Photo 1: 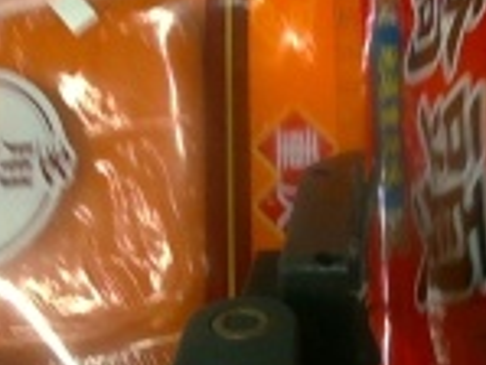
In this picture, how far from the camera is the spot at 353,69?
Roughly 4.0 inches from the viewpoint.
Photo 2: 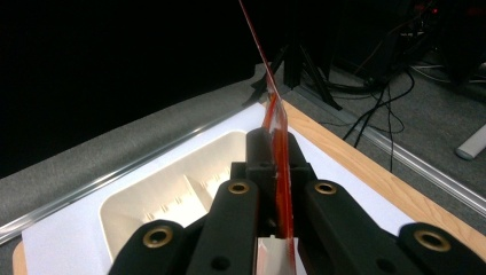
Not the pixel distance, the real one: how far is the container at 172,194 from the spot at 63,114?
They're about 38.1 inches apart.
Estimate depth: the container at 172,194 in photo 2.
It's about 16.0 inches away.
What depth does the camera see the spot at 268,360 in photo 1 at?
It's roughly 2.6 inches from the lens.
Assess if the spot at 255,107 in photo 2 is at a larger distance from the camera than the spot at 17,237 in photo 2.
Nope.
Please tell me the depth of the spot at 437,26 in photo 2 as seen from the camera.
The spot at 437,26 in photo 2 sits about 59.5 inches away.
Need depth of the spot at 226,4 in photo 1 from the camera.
Roughly 5.0 inches from the viewpoint.
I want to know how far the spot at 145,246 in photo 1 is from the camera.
That's 4.7 inches.
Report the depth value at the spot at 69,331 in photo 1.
About 4.8 inches.
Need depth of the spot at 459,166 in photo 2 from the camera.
Close to 44.3 inches.
